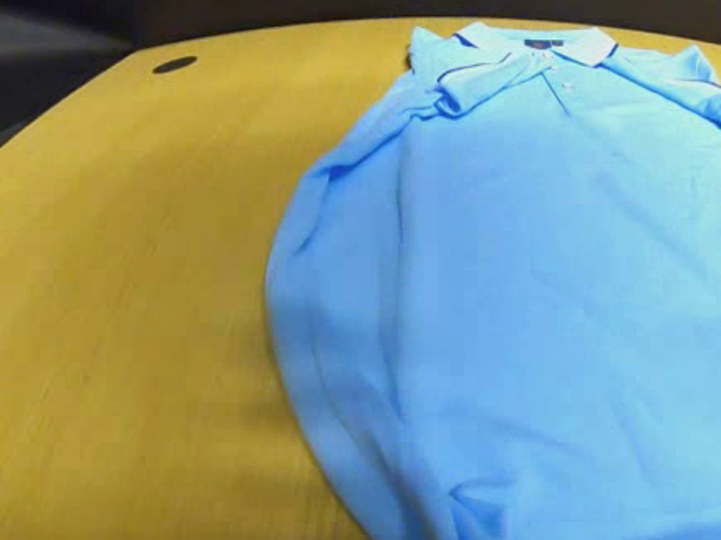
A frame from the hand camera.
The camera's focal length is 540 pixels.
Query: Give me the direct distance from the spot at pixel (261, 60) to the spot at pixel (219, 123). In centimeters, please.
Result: approx 17.7 centimeters
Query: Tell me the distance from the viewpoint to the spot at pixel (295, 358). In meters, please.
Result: Somewhere near 0.202 meters.
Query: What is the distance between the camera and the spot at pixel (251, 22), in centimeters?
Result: It's 64.4 centimeters away.
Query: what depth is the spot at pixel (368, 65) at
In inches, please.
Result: It's 18.5 inches away.
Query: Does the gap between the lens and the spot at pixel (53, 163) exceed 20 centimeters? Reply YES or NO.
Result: YES.
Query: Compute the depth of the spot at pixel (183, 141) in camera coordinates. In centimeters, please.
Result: That's 38.4 centimeters.
